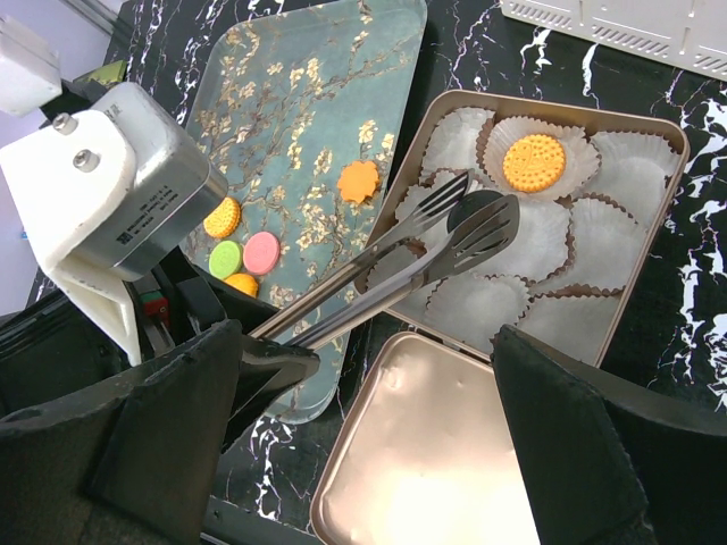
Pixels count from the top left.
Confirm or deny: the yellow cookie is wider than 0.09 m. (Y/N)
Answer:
N
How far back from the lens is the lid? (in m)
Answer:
0.347 m
